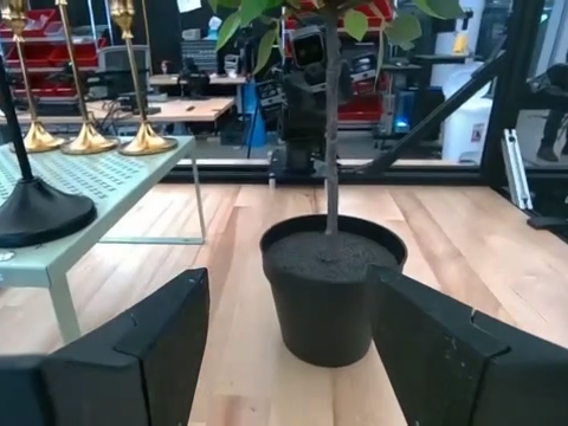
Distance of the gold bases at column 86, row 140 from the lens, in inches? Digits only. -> 16.4
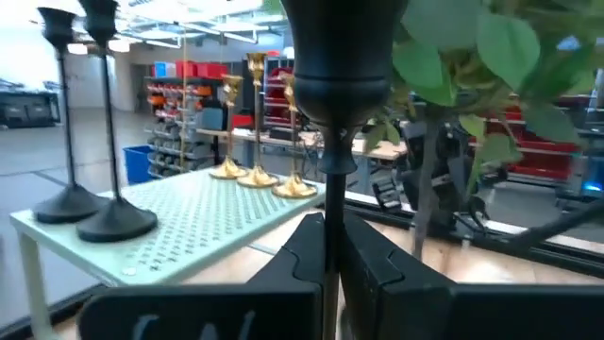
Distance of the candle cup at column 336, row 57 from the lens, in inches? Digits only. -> 2.7
